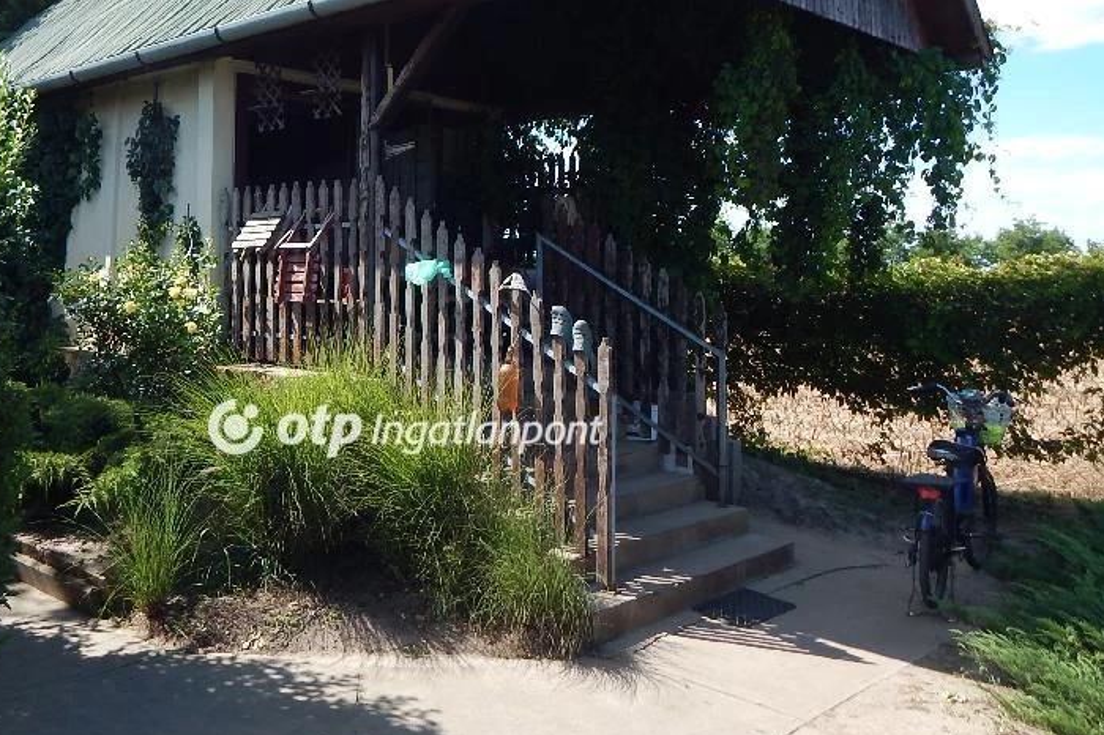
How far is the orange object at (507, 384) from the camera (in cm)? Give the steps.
Edge pixels: (509, 359), (509, 416)
Real span ≈ 30.5 cm
Apparent span = 416 - 359 = 57 px
Focal length ≈ 1000 px
Depth = focal length · real span / apparent span = 1000 · 30.5 / 57 = 535.1 cm
